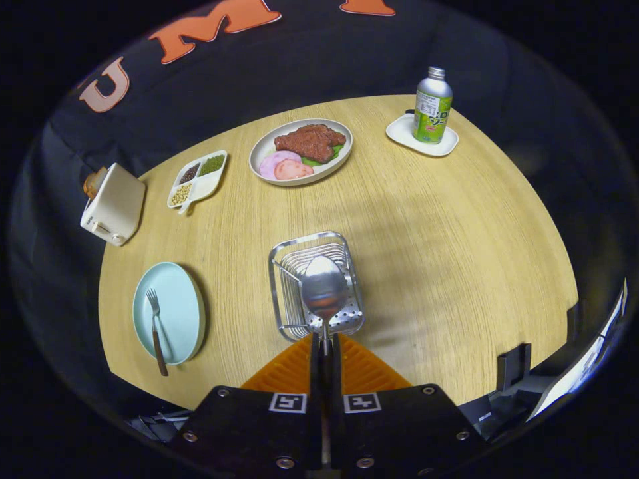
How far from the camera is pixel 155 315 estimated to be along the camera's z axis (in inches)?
11.88

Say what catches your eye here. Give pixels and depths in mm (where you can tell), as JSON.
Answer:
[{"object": "small saucer", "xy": [403, 133], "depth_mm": 381}, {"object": "wire holder", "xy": [291, 289]}, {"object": "fork", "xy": [156, 326], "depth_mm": 293}, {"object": "bottle", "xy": [432, 106], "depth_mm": 262}, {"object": "plate", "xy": [178, 307], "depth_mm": 304}, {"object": "toaster", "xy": [113, 203]}]

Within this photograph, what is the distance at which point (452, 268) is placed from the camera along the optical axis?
25.0 cm

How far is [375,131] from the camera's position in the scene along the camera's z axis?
1.330 ft

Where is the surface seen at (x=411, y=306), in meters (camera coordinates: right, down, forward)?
(0.114, 0.095, 0.243)

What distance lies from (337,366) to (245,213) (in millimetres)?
331

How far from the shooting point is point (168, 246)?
385 millimetres

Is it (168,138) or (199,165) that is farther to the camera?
(168,138)

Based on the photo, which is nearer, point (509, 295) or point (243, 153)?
point (509, 295)

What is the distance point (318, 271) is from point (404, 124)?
0.444 m

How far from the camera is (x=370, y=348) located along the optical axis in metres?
0.230

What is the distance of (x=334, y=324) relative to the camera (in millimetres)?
247

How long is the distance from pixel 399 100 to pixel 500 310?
0.623m

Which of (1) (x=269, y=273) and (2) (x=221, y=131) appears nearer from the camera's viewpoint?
(1) (x=269, y=273)

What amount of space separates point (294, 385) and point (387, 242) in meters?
0.245

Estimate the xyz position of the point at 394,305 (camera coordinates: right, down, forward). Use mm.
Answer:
(93, 94, 248)

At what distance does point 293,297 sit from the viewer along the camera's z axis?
0.920 feet

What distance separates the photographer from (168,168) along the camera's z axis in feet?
1.834
